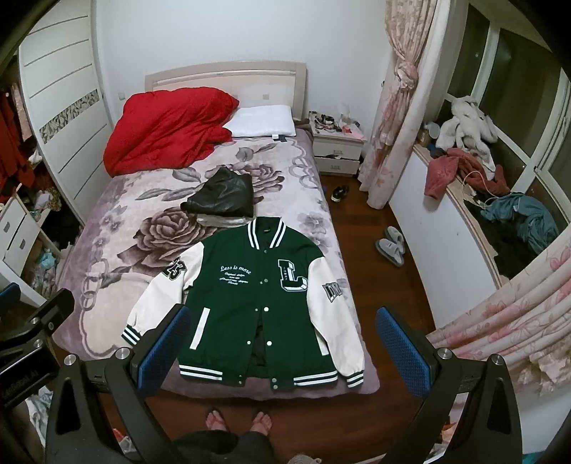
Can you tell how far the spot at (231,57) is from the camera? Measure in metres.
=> About 1.295 metres.
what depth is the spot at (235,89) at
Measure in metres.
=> About 1.466 metres.
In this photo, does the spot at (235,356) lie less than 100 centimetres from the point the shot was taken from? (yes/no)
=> Yes.
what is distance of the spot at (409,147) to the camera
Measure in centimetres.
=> About 128.4 centimetres.
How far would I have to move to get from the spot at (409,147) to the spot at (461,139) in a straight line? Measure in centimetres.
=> About 43.2 centimetres.
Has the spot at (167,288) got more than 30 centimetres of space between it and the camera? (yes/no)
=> Yes.
